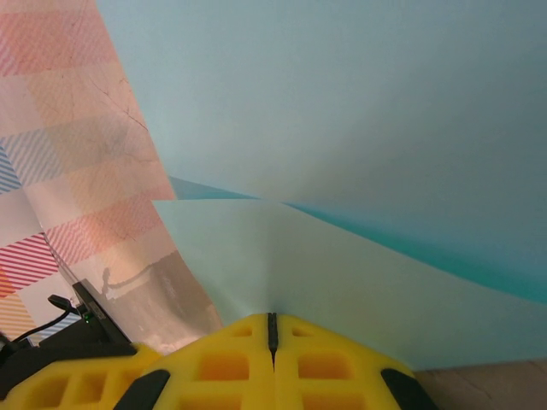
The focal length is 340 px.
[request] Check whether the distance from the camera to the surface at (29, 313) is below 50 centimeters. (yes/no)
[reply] No.
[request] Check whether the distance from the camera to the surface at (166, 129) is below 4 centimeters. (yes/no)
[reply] No.
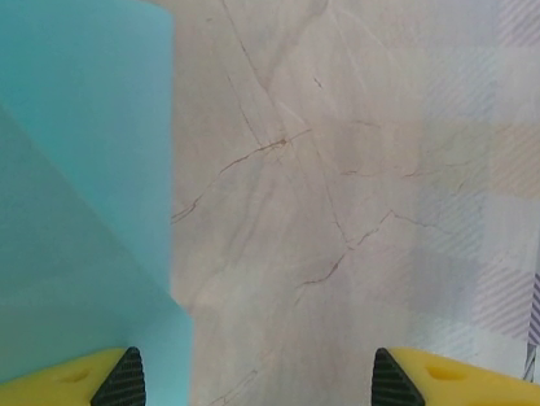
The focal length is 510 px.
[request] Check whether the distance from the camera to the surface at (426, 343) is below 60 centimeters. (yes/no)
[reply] Yes.
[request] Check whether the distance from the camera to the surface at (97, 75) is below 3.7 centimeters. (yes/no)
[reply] No.
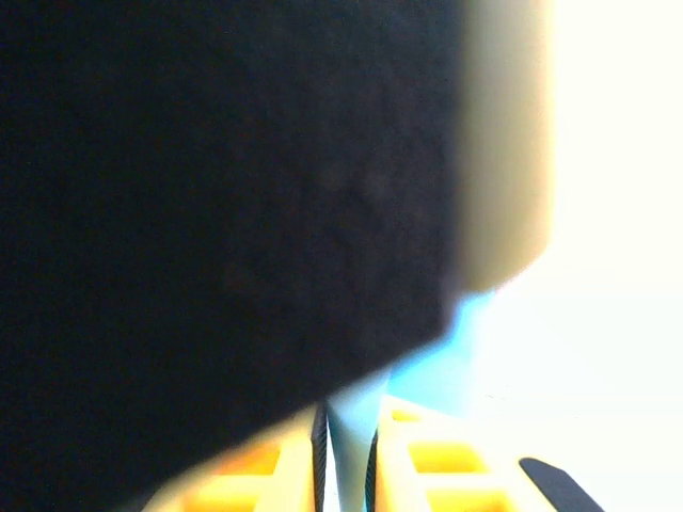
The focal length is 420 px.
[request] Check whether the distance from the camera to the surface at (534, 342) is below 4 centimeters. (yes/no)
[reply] No.
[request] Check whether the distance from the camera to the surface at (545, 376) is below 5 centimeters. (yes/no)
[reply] No.
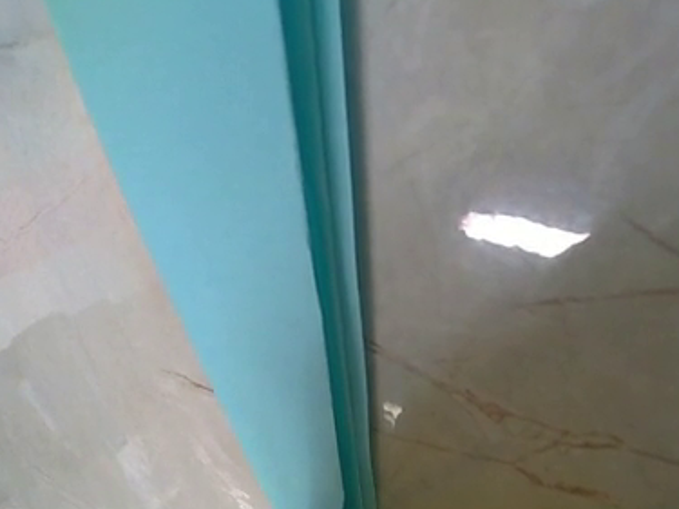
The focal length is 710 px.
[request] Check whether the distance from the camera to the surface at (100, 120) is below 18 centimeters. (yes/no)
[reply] Yes.
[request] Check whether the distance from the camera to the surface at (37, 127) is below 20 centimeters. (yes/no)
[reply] Yes.
